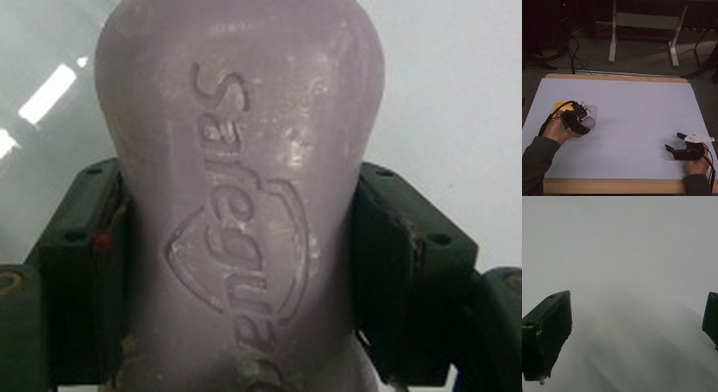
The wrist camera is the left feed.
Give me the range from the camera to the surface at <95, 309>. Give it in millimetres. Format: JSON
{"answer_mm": 69}
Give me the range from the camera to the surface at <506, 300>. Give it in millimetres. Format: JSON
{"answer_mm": 69}
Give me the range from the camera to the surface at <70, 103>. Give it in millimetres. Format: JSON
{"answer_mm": 171}
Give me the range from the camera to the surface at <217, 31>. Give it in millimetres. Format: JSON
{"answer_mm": 69}
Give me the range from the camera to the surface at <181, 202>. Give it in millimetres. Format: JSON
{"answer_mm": 72}
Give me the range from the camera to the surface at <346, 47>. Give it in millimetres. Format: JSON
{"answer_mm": 76}
